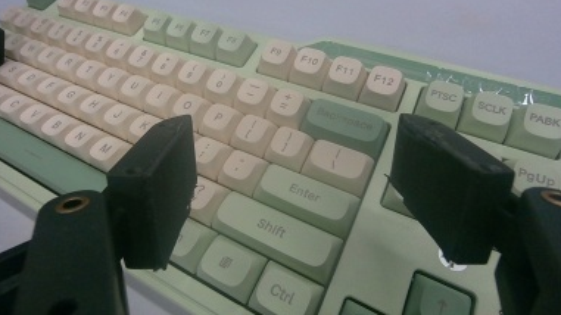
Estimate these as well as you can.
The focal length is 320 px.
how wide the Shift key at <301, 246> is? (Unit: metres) approximately 0.017 metres
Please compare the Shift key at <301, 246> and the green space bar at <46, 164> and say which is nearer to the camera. the Shift key
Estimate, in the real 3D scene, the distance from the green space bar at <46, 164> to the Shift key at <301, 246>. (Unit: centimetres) approximately 13.0 centimetres
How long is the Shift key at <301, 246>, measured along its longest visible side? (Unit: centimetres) approximately 4.9 centimetres
